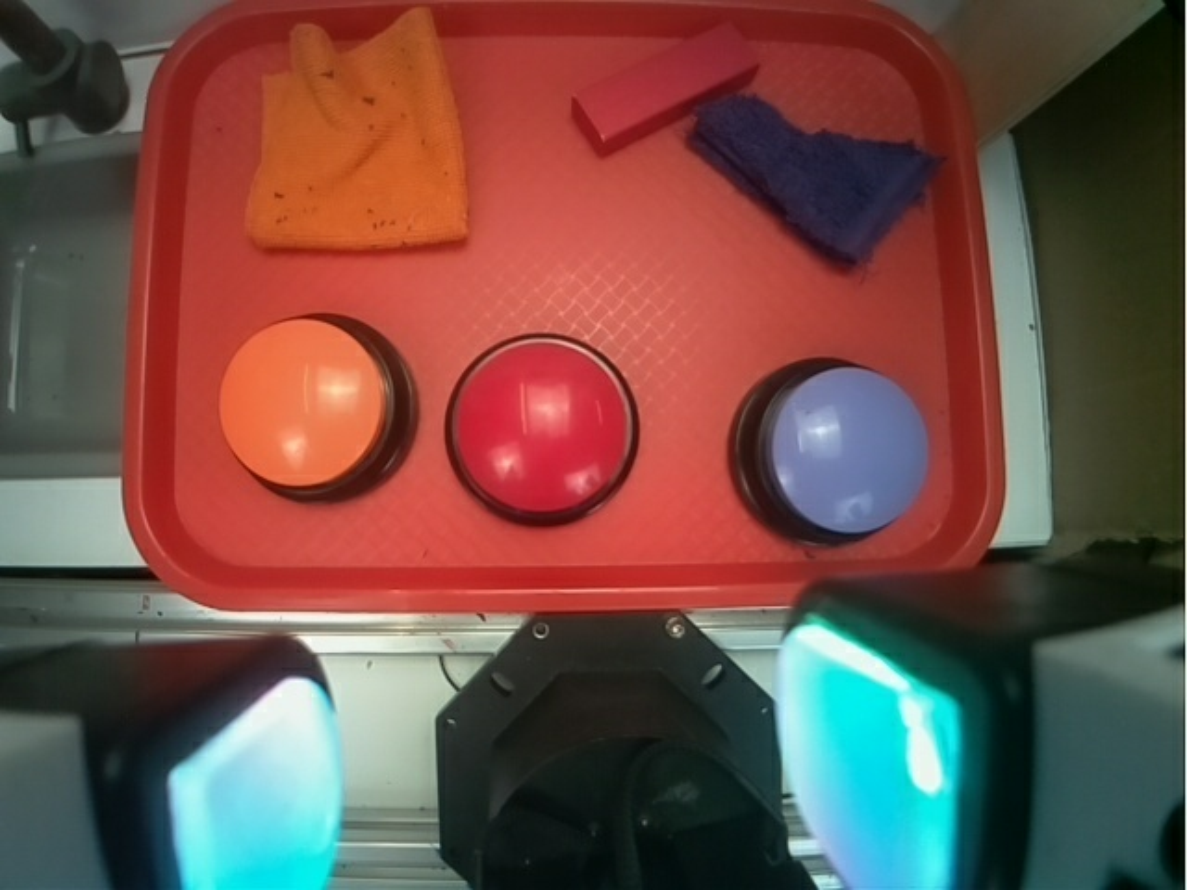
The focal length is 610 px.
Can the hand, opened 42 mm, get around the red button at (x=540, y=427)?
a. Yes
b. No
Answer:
b. No
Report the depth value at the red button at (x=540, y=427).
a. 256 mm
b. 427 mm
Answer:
a. 256 mm
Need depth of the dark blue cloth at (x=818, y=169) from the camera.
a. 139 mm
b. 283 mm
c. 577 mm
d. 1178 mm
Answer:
b. 283 mm
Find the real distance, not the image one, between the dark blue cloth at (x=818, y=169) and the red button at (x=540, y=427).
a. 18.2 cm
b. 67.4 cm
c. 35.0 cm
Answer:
a. 18.2 cm
